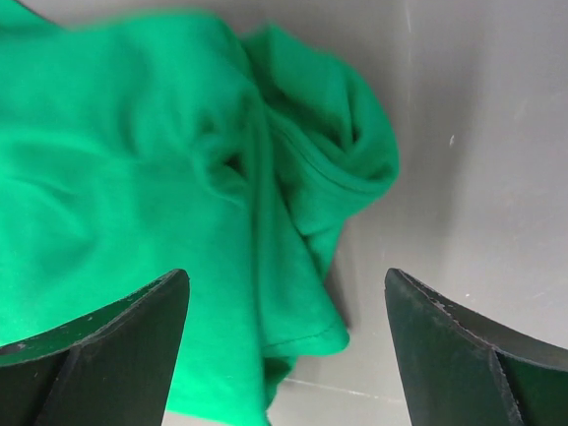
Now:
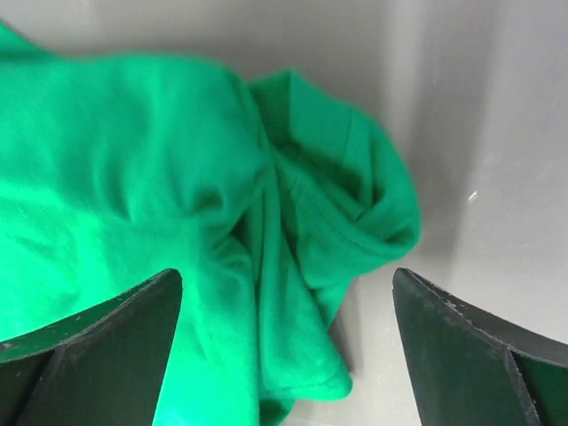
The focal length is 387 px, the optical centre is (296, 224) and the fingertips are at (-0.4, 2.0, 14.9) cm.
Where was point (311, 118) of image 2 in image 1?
[294, 69]
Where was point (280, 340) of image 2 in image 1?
[276, 284]
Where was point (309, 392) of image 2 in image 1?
[308, 345]
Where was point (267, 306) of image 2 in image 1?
[263, 248]
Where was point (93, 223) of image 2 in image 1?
[105, 163]
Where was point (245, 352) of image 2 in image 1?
[244, 299]
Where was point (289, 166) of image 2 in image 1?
[277, 116]
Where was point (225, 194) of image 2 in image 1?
[221, 130]
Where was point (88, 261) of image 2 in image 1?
[102, 202]
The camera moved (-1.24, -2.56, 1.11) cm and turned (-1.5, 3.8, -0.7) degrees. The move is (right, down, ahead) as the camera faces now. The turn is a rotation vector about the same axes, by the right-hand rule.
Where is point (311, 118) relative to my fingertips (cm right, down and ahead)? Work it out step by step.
In image 1: (294, 69)
Lens distortion: small
With the camera's turn undone = (294, 69) rotated by (1.5, -3.8, 0.7) degrees = (270, 57)
Shift in y = 57 − 118 = -61 px
Pixels from centre = 57 − 224 = -167 px
Depth = (focal length × move down − pixels from centre × move ahead) / shift = (387 × (-2.56) − (-167) × 1.11) / (-61) = (-990.72 − (-185.37)) / (-61) = -805.35 / (-61) = 13.2 cm
Right of the camera = (x − centre x) × depth / focal length = (311 − 296) × 13.2 / 387 = 0.5 cm
Down from the camera = (y − centre y) × depth / focal length = (118 − 224) × 13.2 / 387 = -3.6 cm
Offset = (right, down, depth) − fingertips = (0.5, -3.6, 13.2) − (-0.4, 2.0, 14.9) = (0.9, -5.6, -1.7) cm
Would the fingertips close on that exact spot? no
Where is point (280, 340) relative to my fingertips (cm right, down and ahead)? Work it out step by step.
In image 1: (276, 284)
Lens distortion: small
With the camera's turn undone = (276, 284) rotated by (1.5, -3.8, 0.7) degrees = (250, 274)
Shift in y = 274 − 340 = -66 px
Pixels from centre = 274 − 224 = 50 px
Depth = (focal length × move down − pixels from centre × move ahead) / shift = (387 × (-2.56) − 50 × 1.11) / (-66) = (-990.72 − 55.5) / (-66) = -1046.22 / (-66) = 15.9 cm
Right of the camera = (x − centre x) × depth / focal length = (280 − 296) × 15.9 / 387 = -0.7 cm
Down from the camera = (y − centre y) × depth / focal length = (340 − 224) × 15.9 / 387 = 4.8 cm
Offset = (right, down, depth) − fingertips = (-0.7, 4.8, 15.9) − (-0.4, 2.0, 14.9) = (-0.3, 2.8, 1.0) cm
Would the fingertips close on that exact spot? no
